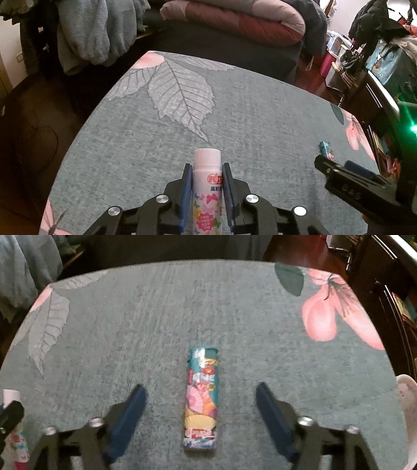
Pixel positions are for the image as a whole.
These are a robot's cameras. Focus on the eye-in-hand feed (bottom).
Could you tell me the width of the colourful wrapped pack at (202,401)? 0.023 meters
